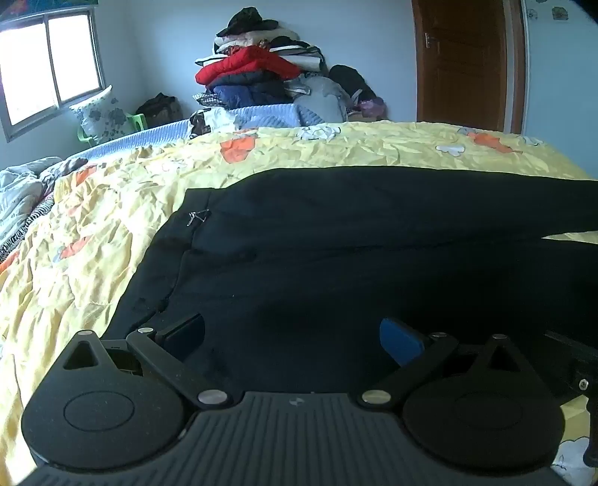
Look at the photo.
Q: Report the depth value at pixel (469, 54). (in metres)
A: Looks like 1.545 metres.
Q: Which would the camera see as farther away: pixel (367, 104) or pixel (121, 243)?
A: Pixel (367, 104), I'd say.
Q: Taking depth into account, what's the distance between pixel (368, 86) and pixel (469, 54) (metres)?
A: Straight line: 1.011 metres.
Q: Pixel (368, 86) and pixel (132, 252): which one is nearer to the camera?
A: Pixel (132, 252) is nearer the lens.
Q: Please compute the straight-line distance between pixel (421, 173) and pixel (367, 104). (in metres)
A: 1.833 metres or so.
Q: How much distance lies between pixel (332, 224) and pixel (132, 252), point to point (metres)?
A: That's roughly 0.248 metres.
Q: Which is the closer of the two, pixel (421, 173) or pixel (332, 224)?
A: Pixel (332, 224), by the look of it.
